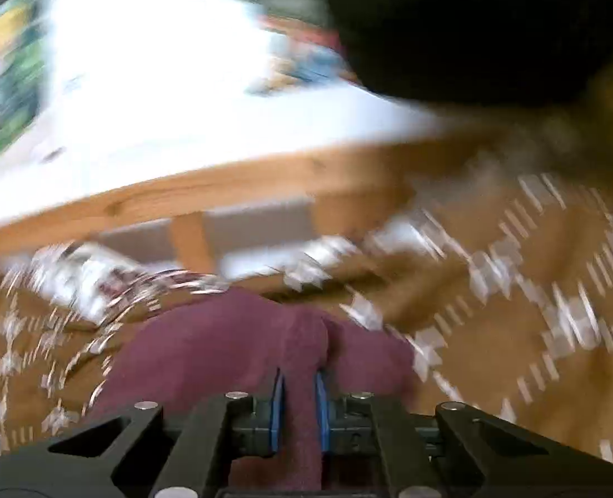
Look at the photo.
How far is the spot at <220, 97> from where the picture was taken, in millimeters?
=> 555 millimeters.
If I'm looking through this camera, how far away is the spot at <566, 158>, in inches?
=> 11.8 inches.
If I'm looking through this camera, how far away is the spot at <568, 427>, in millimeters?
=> 135 millimeters.
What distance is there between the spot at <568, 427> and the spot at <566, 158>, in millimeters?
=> 251 millimeters.
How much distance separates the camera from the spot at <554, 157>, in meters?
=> 0.306 meters.
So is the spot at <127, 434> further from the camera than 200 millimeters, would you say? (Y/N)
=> N.
